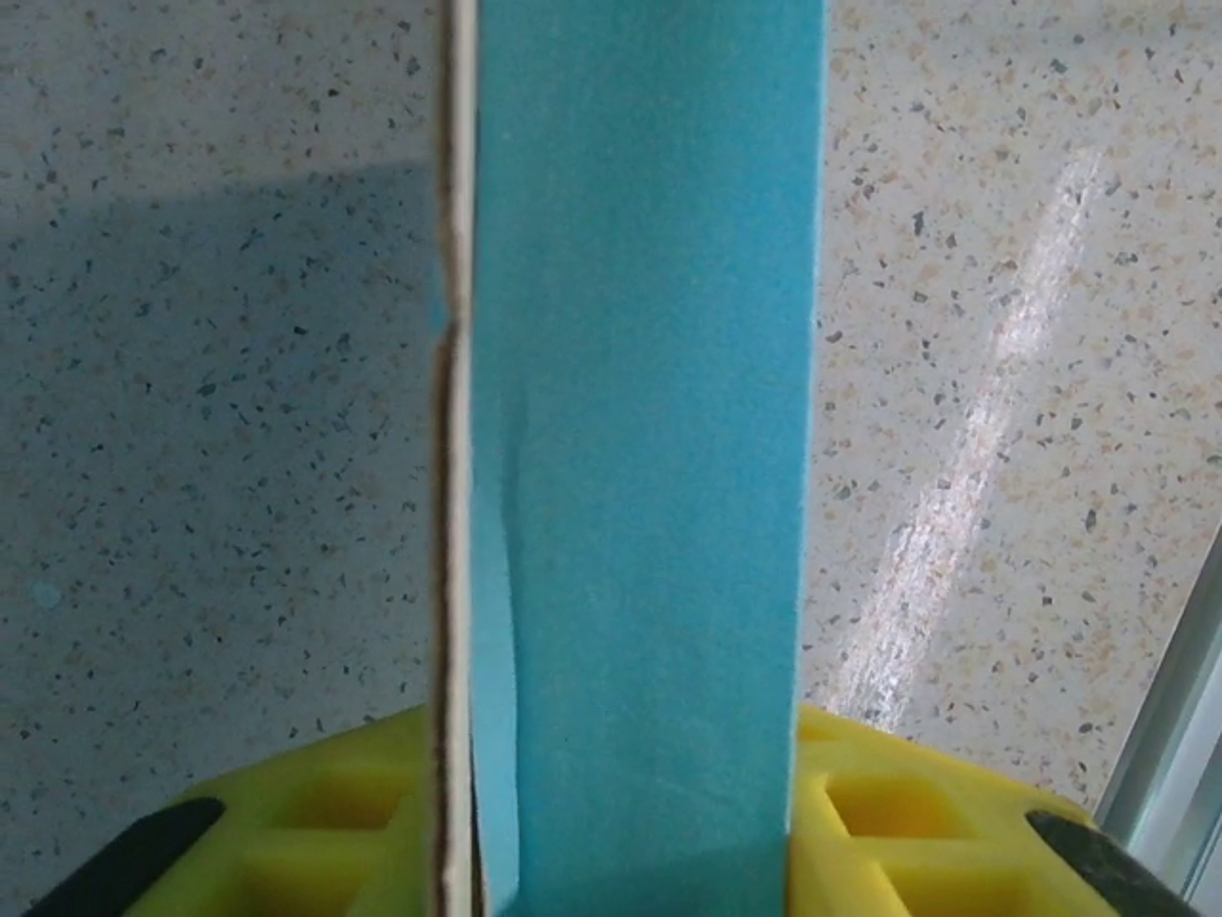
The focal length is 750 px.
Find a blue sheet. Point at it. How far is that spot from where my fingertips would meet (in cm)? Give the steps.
Where the fingertips would meet: at (621, 730), depth ≈ 9.3 cm
Blue sheet: at (646, 209), depth ≈ 5.5 cm
Ahead = object depth - fingertip depth = 5.5 - 9.3 = -3.8 cm
Right of the fingertips ≈ 0.1 cm
Down from the fingertips ≈ -5.3 cm
Total distance = sqrt(ahead^2 + right^2 + down^2) = sqrt((-3.8)^2 + 0.1^2 + (-5.3)^2) = 6.5 cm
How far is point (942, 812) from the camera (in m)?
0.066
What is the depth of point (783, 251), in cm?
5.5
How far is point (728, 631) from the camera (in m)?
0.058
